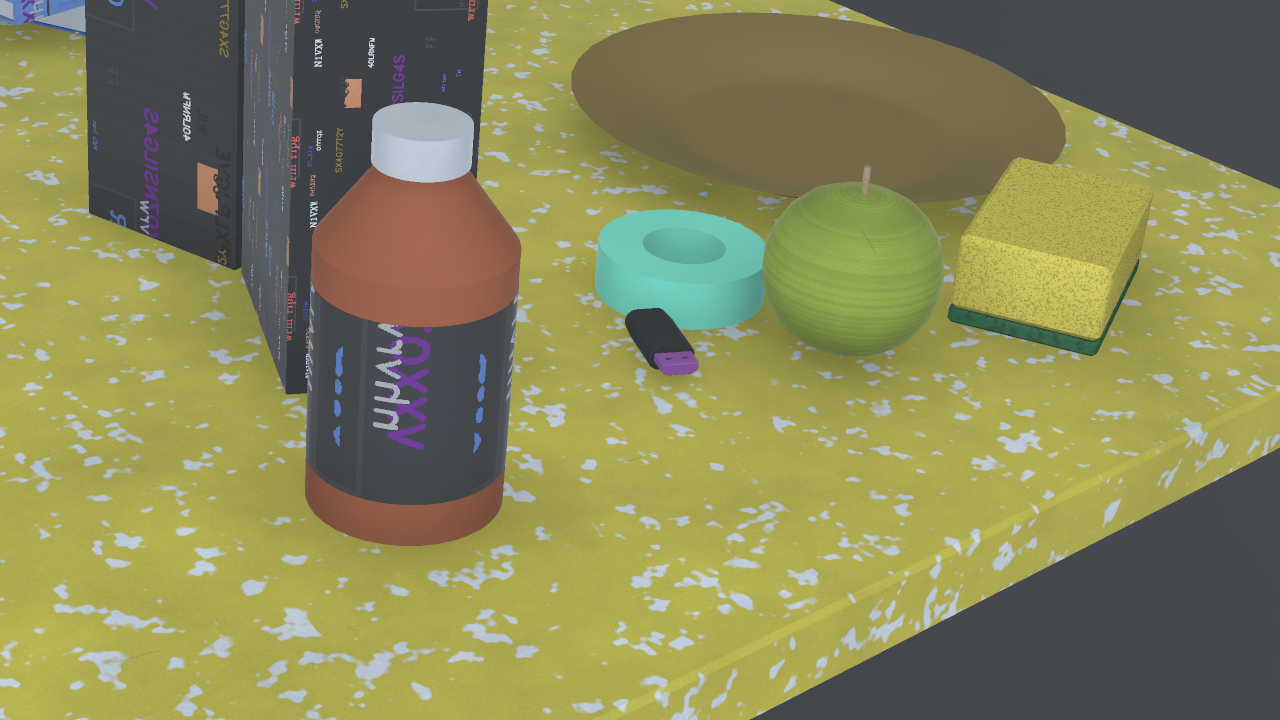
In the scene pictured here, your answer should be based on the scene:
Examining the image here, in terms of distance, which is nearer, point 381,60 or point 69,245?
point 381,60

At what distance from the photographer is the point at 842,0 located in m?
1.547

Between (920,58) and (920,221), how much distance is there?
28.2 cm

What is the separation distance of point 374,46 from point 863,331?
0.680 ft

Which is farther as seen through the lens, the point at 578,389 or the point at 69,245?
the point at 69,245

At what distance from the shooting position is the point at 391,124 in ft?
2.291

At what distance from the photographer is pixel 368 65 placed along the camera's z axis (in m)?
0.762

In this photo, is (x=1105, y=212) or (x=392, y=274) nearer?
(x=392, y=274)

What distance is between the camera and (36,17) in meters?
1.050

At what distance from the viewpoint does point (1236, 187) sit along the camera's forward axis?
3.455ft

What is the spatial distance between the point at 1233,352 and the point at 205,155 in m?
0.396

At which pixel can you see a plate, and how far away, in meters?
(814, 105), 1.083 meters

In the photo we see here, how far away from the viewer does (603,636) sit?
70.2 cm

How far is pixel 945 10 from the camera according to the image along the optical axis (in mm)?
1485

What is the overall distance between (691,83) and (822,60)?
0.072m

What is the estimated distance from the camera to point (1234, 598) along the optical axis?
1.441 metres

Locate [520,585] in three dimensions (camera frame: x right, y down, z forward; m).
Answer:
(-0.036, 0.069, 0.722)

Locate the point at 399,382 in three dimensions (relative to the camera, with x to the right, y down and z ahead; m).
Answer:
(-0.072, 0.007, 0.708)
